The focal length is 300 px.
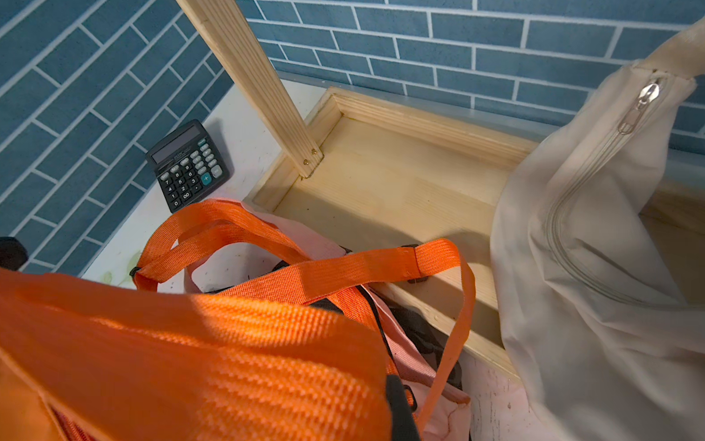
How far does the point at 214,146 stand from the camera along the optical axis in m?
0.578

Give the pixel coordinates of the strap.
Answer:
(222, 357)

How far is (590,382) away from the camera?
0.689ft

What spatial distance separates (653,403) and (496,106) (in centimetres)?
38.7

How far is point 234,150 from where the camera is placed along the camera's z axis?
1.931ft

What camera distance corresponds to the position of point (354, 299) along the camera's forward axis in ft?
0.983

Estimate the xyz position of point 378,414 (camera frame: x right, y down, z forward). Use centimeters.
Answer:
(0.7, 4.5, 7.5)

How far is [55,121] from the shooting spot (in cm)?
52.4

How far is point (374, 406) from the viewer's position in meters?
0.075

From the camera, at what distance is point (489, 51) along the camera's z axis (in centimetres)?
38.4

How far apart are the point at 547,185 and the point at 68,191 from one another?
2.452ft

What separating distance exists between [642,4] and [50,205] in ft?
2.822

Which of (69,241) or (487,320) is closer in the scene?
(487,320)

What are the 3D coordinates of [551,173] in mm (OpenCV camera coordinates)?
(197, -43, 282)

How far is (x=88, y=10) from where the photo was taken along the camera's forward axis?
1.666ft

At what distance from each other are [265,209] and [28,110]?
39.2cm

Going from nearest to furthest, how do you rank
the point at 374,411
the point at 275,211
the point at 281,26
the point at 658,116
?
the point at 374,411
the point at 658,116
the point at 275,211
the point at 281,26

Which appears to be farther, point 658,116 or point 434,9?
point 434,9
